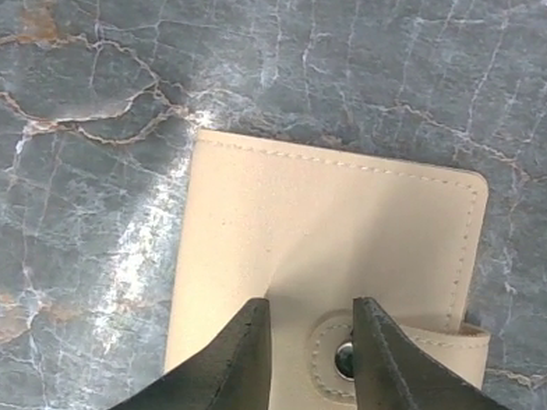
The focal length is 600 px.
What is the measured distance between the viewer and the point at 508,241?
6.25 inches

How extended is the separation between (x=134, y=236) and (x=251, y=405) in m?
0.091

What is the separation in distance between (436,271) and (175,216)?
7.4 cm

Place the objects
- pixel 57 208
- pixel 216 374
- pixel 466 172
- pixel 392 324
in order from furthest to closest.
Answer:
pixel 57 208
pixel 466 172
pixel 392 324
pixel 216 374

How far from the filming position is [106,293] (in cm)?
17.7

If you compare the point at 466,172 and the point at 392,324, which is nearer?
the point at 392,324

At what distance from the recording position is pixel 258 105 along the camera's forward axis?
0.547 ft

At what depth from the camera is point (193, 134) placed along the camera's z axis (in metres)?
0.170

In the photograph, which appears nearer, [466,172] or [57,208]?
[466,172]

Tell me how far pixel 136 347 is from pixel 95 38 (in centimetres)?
8.8

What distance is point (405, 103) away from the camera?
16.1 cm

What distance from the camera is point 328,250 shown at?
161mm

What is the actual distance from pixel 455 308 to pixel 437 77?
0.062 metres

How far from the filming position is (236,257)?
0.539 ft

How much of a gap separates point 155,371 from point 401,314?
7.3 centimetres

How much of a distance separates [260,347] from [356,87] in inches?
3.28

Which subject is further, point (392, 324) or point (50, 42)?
point (50, 42)

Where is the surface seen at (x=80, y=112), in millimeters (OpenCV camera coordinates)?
(-54, -26, 174)

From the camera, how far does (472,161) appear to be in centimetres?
15.9

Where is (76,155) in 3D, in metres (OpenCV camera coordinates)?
(-0.055, -0.014, 0.175)

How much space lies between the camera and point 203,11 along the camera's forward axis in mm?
167

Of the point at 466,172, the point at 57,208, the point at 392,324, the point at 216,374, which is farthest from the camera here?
the point at 57,208

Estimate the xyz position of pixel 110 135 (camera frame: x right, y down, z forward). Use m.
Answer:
(-0.045, -0.019, 0.174)
